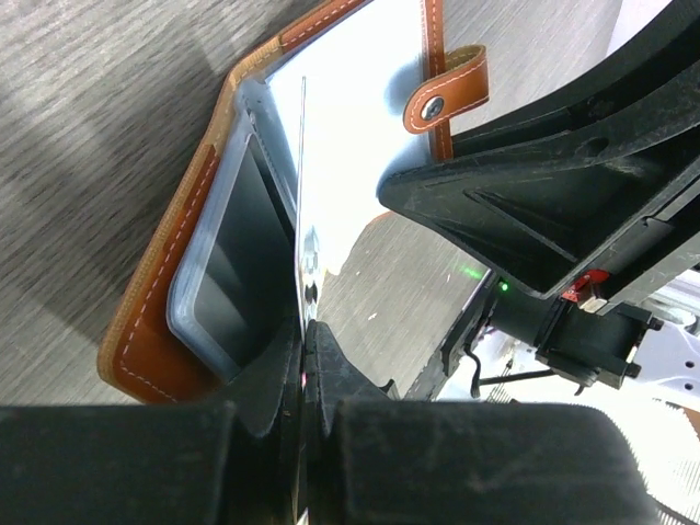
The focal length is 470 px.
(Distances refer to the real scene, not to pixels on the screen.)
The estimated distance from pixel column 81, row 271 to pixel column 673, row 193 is 175 millimetres.
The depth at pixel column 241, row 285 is 120 millimetres.
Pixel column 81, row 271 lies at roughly 110 millimetres from the camera.
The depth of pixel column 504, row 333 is 525 millimetres.
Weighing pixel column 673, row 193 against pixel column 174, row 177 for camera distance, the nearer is pixel column 174, row 177.
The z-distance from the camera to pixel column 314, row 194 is 162 millimetres.
